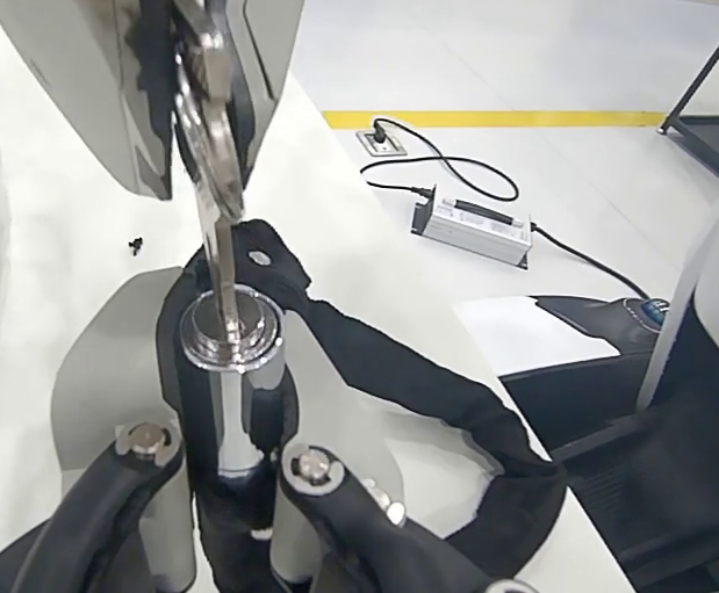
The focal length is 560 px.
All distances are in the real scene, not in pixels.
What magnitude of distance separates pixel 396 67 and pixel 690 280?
75.98 inches

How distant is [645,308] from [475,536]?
67.1 centimetres

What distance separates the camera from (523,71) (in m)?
2.509

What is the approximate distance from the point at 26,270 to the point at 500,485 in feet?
0.859

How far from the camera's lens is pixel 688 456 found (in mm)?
652

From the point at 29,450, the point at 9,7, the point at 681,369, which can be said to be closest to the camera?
the point at 9,7

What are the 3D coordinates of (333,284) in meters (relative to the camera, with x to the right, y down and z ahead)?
(-0.016, -0.007, 0.344)

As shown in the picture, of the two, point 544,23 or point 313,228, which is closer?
point 313,228

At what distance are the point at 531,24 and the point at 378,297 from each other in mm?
2993

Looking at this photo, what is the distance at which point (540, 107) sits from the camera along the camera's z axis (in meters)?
2.304

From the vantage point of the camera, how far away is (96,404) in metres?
0.084

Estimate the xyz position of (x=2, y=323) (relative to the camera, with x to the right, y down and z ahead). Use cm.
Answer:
(-17.4, 1.2, 24.5)

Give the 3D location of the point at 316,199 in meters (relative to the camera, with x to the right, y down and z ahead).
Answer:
(-0.031, -0.069, 0.403)

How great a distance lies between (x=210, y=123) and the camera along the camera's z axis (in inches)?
2.88

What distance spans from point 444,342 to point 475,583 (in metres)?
0.265

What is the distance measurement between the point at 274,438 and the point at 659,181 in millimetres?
2339

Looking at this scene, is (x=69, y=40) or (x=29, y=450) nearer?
(x=69, y=40)

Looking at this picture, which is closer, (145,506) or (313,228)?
(145,506)

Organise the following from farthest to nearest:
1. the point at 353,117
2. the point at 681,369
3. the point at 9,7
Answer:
the point at 353,117
the point at 681,369
the point at 9,7

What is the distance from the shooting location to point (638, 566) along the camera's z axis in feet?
2.067

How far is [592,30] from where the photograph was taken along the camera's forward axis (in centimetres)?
310.2

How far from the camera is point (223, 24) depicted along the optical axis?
0.070m

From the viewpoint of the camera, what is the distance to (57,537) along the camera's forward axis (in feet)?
0.215
